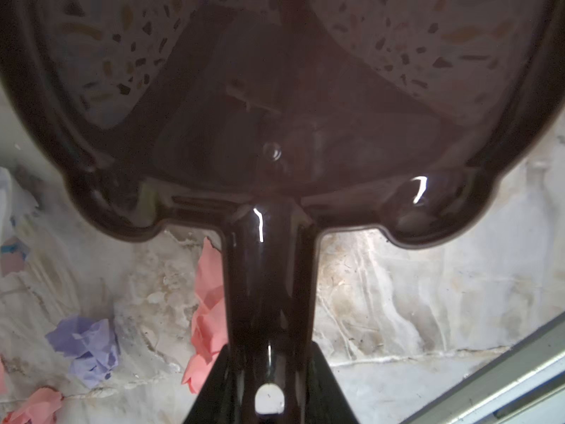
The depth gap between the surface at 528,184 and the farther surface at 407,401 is 0.041 meters.
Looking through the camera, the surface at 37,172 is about 0.121 meters away.
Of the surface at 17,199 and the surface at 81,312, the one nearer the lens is the surface at 17,199.
